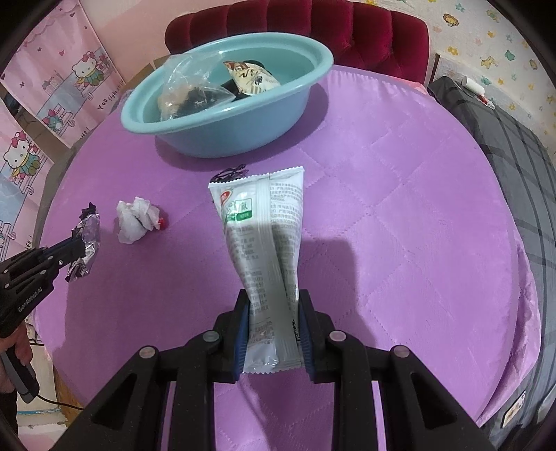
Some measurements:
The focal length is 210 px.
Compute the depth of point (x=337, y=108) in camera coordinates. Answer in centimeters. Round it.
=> Close to 25 centimeters.
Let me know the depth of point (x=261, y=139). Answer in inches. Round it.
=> Roughly 8 inches from the viewpoint.
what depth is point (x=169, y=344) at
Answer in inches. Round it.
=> I'd estimate 7 inches.
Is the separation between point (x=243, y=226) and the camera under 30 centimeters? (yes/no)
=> Yes
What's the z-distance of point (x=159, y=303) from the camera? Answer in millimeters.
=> 188 millimeters.
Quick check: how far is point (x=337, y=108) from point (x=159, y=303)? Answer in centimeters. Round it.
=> 33 centimeters
